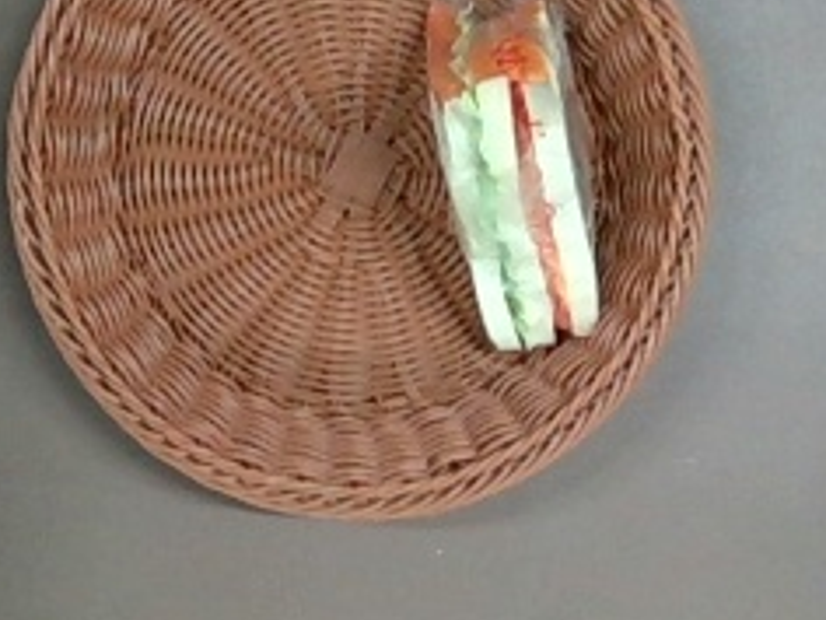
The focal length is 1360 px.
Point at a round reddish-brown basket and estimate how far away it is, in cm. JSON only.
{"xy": [239, 257], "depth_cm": 60.4}
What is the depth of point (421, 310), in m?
0.610
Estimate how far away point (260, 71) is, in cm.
59.4
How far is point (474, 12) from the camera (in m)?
0.587
